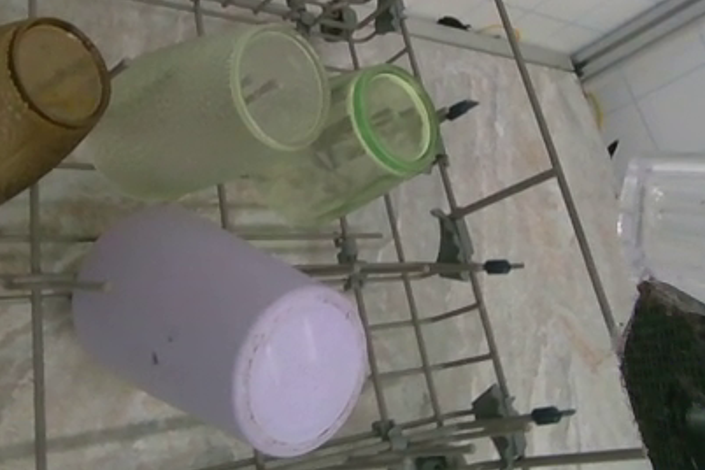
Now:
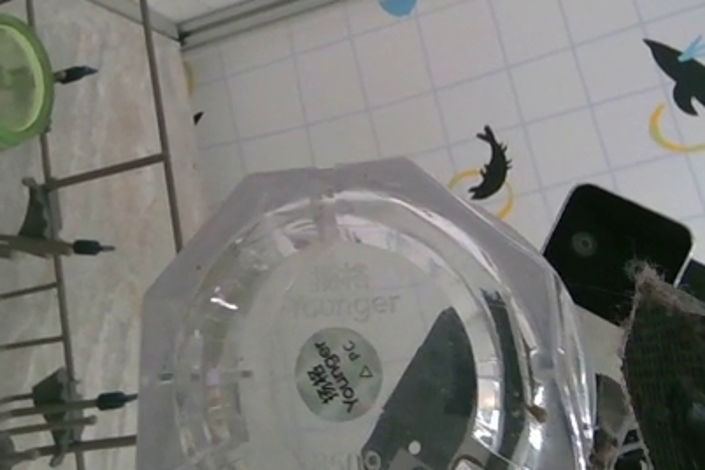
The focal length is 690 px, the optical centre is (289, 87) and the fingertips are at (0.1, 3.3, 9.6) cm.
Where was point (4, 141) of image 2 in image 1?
[402, 169]
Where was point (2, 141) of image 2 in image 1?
[400, 170]
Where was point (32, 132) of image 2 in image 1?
[427, 161]
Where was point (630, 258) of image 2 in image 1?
out of view
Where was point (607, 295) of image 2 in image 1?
out of view
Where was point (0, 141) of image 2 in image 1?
[399, 170]
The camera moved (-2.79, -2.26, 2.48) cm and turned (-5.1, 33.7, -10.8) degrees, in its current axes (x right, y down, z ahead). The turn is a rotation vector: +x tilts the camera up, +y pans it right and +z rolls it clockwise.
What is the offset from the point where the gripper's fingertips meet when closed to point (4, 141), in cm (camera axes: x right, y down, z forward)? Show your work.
Match in image 1: (402, 169)
Lens distortion: small
Without the rotation = (402, 169) rotated by (5.1, -33.7, 10.8) degrees = (-34, 90)
Disparity in y = 90 − 141 = -51 px
Pixels from centre = 90 − 87 = 3 px
Depth = (focal length × move down − pixels from centre × move ahead) / disparity = (690 × (-2.26) − 3 × 2.48) / (-51) = (-1559.4 − 7.44) / (-51) = -1566.84 / (-51) = 30.7 cm
Right of the camera = (x − centre x) × depth / focal length = (4 − 289) × 30.7 / 690 = -12.7 cm
Down from the camera = (y − centre y) × depth / focal length = (141 − 87) × 30.7 / 690 = 2.4 cm
Offset = (right, down, depth) − fingertips = (-12.7, 2.4, 30.7) − (0.1, 3.3, 9.6) = (-12.8, -0.9, 21.1) cm
Would closing now pinch that exact spot? no
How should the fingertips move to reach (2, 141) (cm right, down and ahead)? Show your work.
Match in image 1: (400, 170)
Lens distortion: small
Without the rotation = (400, 170) rotated by (5.1, -33.7, 10.8) degrees = (-37, 91)
Disparity in y = 91 − 141 = -50 px
Pixels from centre = 91 − 87 = 4 px
Depth = (focal length × move down − pixels from centre × move ahead) / disparity = (690 × (-2.26) − 4 × 2.48) / (-50) = (-1559.4 − 9.92) / (-50) = -1569.32 / (-50) = 31.4 cm
Right of the camera = (x − centre x) × depth / focal length = (2 − 289) × 31.4 / 690 = -13.1 cm
Down from the camera = (y − centre y) × depth / focal length = (141 − 87) × 31.4 / 690 = 2.5 cm
Offset = (right, down, depth) − fingertips = (-13.1, 2.5, 31.4) − (0.1, 3.3, 9.6) = (-13.2, -0.8, 21.8) cm
Would closing now pinch that exact spot? no
